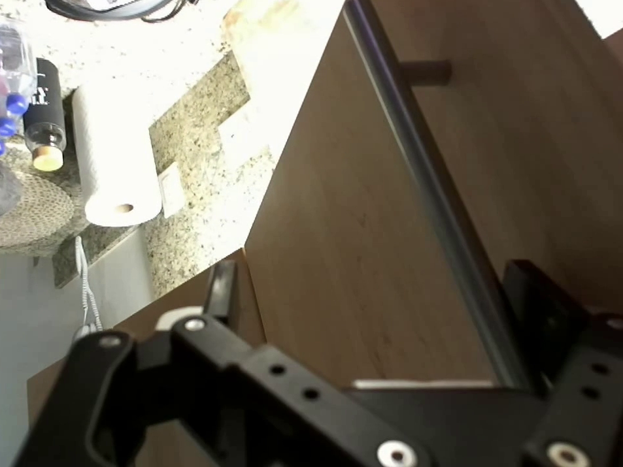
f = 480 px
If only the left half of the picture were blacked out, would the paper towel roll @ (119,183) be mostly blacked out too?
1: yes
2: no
1

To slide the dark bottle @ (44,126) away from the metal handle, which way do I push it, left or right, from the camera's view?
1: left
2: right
1

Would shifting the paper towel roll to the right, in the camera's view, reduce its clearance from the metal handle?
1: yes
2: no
1

